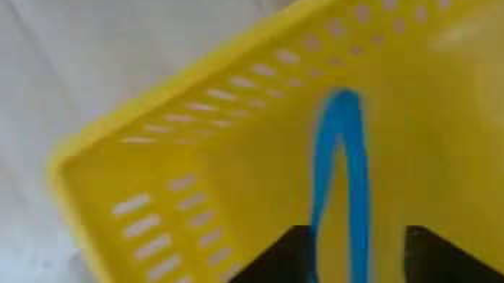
The horizontal and vertical correction to target the yellow bin at [211, 149] is two inches to the left and zero inches up.
The estimated depth of the yellow bin at [211, 149] from the camera is seven inches.
